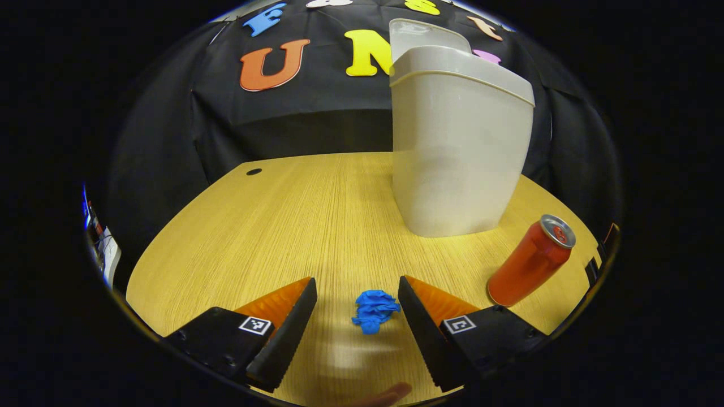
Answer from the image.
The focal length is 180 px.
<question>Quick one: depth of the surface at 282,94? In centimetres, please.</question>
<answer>47.0 cm</answer>
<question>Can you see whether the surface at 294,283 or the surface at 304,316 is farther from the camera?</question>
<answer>the surface at 294,283</answer>
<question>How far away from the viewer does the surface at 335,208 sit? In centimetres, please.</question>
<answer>30.1 cm</answer>
